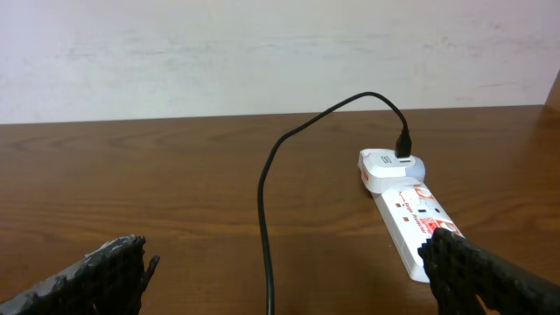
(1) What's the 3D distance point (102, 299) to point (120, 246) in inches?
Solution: 0.6 inches
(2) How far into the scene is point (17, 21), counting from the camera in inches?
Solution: 20.8 inches
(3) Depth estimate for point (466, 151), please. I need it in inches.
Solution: 17.9 inches
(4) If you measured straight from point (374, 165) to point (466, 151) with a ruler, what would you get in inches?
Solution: 8.7 inches
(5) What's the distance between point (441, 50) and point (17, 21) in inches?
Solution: 32.0 inches
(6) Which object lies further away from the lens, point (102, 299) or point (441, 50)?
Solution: point (441, 50)
